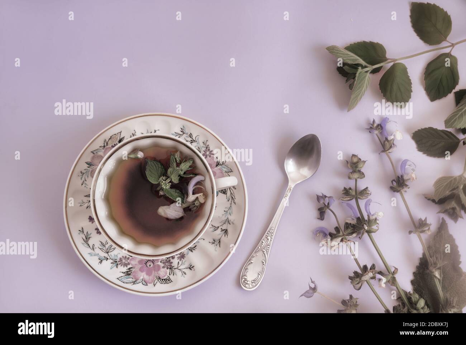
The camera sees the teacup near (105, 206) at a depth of 337 mm.
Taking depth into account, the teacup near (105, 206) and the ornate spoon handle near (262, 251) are 131 mm apart.
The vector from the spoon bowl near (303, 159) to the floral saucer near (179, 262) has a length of 133 mm.
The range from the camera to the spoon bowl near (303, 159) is 373 mm.
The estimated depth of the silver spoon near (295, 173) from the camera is 375 mm.
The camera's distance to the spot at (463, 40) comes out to 389 mm.
